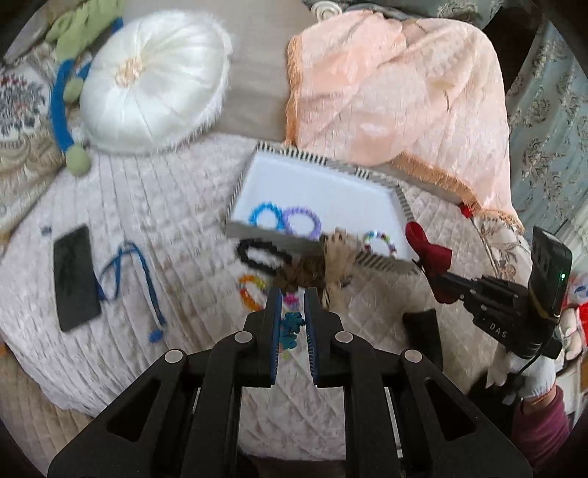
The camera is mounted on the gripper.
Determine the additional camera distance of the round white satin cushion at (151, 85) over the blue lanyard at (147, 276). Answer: 3.0 inches
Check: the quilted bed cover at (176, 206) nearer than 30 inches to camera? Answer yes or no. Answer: Yes
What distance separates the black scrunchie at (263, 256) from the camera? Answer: 12.2 inches
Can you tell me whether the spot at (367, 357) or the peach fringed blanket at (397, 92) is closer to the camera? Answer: The spot at (367, 357)
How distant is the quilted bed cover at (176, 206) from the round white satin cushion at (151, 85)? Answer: 10.7 inches
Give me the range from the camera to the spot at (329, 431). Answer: 7.4 inches
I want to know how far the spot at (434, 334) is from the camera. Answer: 10.0 inches
